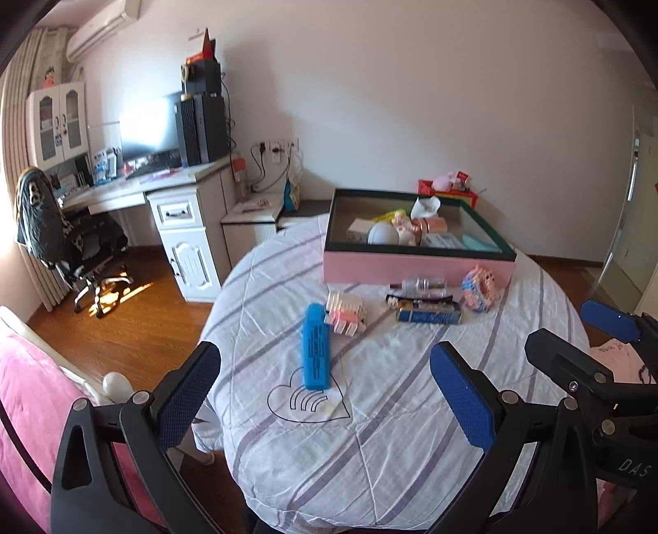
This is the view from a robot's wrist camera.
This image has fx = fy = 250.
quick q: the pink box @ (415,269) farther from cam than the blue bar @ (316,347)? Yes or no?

yes

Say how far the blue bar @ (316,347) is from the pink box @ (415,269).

about 16.5 centimeters

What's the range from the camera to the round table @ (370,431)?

about 16.8 centimeters

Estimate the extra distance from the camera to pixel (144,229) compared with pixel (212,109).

about 69.8 centimeters

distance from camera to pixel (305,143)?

about 133.7 centimeters

